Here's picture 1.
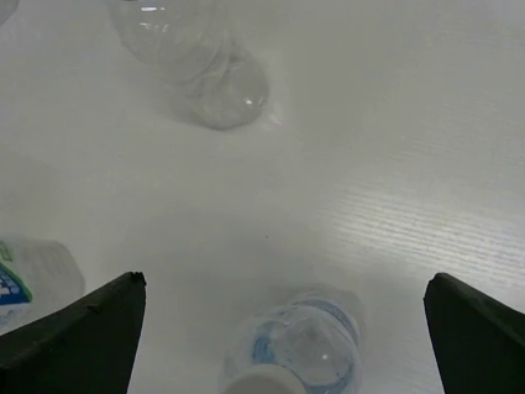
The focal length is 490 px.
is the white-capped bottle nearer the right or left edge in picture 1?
left
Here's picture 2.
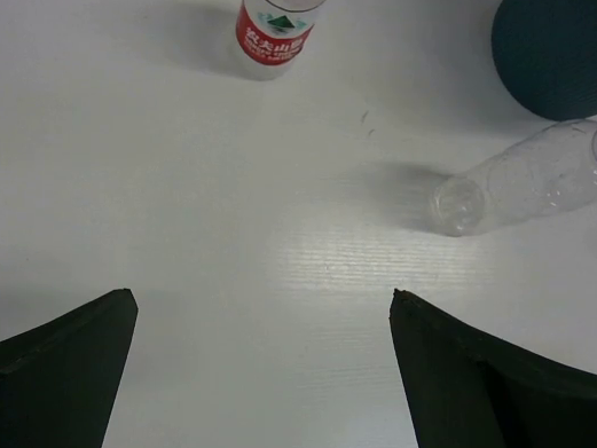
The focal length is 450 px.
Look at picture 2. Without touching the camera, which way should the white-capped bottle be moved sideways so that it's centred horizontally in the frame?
left
